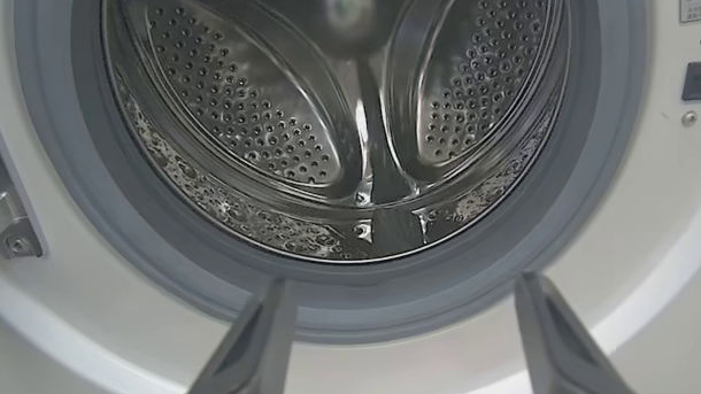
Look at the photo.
point (x=347, y=271) z-depth:
38.6 centimeters
point (x=695, y=210) depth (from camera):
32.8 centimeters
sensor-to-point (x=607, y=29) distance:
29.0 centimeters
range to point (x=170, y=372):
38.9 centimeters
point (x=591, y=7) depth (from camera):
28.8 centimeters
point (x=10, y=286) depth estimate:
35.5 centimeters
